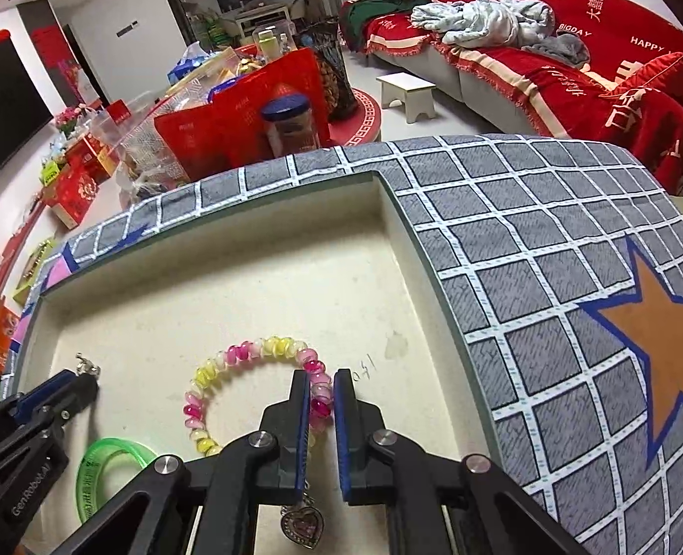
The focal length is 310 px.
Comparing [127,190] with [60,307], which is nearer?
[60,307]

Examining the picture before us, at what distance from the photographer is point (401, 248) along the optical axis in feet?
0.505

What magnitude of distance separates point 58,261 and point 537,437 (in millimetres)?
440

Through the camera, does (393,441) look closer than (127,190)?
Yes

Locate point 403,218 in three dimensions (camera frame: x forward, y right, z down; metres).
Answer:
(0.142, 0.030, -0.028)

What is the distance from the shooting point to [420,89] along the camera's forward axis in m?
1.231

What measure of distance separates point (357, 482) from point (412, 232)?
0.105m

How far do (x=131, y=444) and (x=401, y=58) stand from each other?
2011 millimetres

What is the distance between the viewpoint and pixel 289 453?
70mm

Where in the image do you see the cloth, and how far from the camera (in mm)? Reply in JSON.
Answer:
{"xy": [551, 263], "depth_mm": 155}

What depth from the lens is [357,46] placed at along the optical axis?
6.208ft

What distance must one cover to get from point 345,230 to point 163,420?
0.149 meters

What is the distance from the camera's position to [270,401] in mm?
127

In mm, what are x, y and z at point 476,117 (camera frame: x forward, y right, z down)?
(1299, 695, -825)

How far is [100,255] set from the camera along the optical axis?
229 millimetres

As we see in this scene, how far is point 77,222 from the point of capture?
1412 millimetres

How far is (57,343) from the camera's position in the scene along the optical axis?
0.562ft

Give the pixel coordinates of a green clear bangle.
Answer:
[100,464]

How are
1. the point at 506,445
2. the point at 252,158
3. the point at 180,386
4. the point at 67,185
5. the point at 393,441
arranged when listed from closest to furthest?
the point at 393,441 < the point at 506,445 < the point at 180,386 < the point at 252,158 < the point at 67,185
